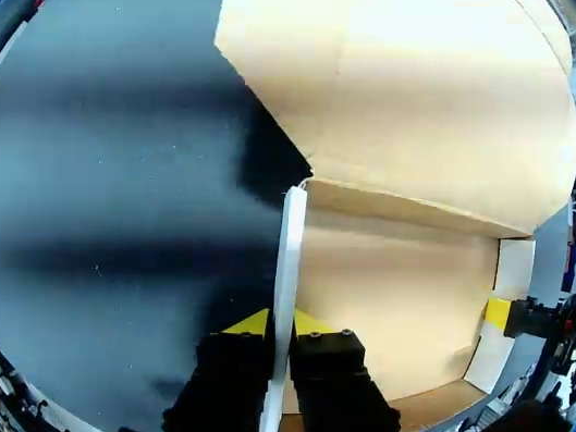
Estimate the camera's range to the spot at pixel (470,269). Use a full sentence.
From the lens, the spot at pixel (470,269) is about 0.126 m away.
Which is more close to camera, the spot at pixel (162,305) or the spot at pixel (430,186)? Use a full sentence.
Comparing the spot at pixel (162,305) with the spot at pixel (430,186), the nearer to the camera is the spot at pixel (162,305).
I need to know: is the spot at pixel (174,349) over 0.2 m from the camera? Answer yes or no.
no
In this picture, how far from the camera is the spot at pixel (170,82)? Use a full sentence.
The photo places the spot at pixel (170,82) at a depth of 0.107 m.
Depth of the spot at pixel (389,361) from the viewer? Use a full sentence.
The photo places the spot at pixel (389,361) at a depth of 0.114 m.
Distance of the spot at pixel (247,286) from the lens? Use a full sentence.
In camera coordinates, the spot at pixel (247,286) has a depth of 0.108 m.
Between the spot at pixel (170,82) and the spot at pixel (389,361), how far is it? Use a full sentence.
Going straight from the spot at pixel (389,361) to the spot at pixel (170,82) covers 0.218 m.
